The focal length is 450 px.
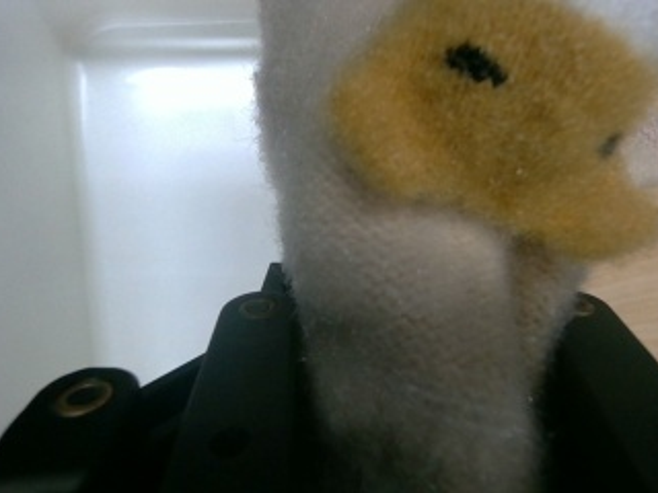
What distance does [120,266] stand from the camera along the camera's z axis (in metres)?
0.263

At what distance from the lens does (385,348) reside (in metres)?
0.064

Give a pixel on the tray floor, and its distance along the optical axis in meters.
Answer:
[169, 206], 0.266 meters

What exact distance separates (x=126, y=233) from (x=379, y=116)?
0.774 feet

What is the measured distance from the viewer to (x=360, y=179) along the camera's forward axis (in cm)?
6.4

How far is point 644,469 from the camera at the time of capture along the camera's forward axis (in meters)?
0.047

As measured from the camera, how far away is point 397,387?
0.064 m

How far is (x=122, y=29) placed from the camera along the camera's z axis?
10.39 inches

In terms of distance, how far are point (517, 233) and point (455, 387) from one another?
0.96 inches

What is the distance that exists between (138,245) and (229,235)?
51mm

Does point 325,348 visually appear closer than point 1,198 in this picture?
Yes

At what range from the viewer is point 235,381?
65 millimetres

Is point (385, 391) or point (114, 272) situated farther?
point (114, 272)

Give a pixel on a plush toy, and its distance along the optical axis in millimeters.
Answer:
[459, 206], 63 millimeters

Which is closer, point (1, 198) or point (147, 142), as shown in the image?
point (1, 198)

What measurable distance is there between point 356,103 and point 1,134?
230 mm

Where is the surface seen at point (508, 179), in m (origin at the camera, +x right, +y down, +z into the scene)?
(0.026, -0.010, 0.063)

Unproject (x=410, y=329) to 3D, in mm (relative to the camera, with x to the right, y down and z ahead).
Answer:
(12, 12, 62)

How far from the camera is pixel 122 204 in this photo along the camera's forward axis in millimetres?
263
